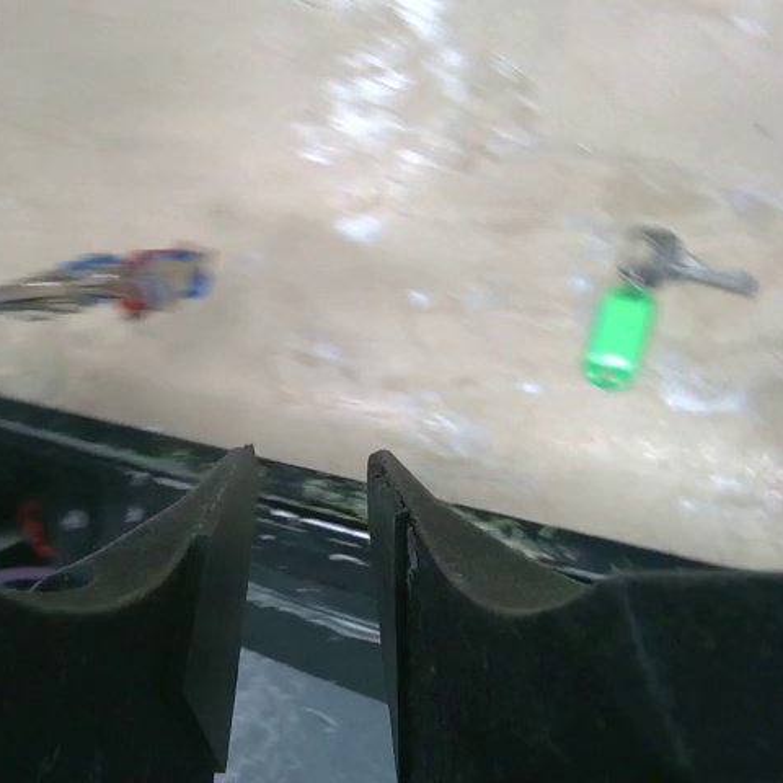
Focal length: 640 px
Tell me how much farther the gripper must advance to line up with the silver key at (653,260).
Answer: Roughly 139mm
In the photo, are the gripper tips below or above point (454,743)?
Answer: Above
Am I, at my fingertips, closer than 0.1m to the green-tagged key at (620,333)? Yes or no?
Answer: No
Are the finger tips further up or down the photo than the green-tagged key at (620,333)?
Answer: Down
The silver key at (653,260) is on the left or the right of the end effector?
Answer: Right
